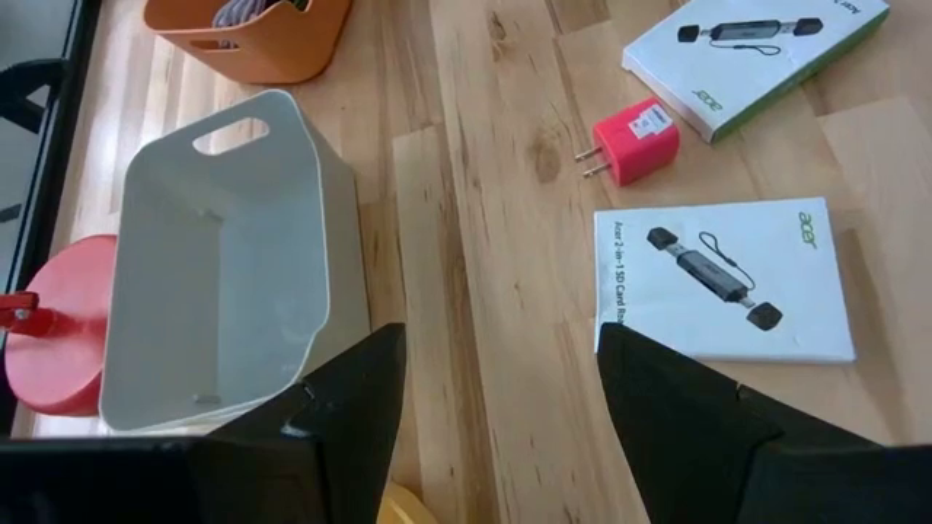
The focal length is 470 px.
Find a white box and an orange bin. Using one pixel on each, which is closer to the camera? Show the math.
White box: at (674, 304), depth ≈ 25.1 cm
Orange bin: at (283, 42), depth ≈ 36.8 cm
Depths: 25.1 < 36.8
Closer to the camera: white box
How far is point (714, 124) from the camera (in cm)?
27.4
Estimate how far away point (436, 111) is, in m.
0.363
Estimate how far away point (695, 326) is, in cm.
24.4
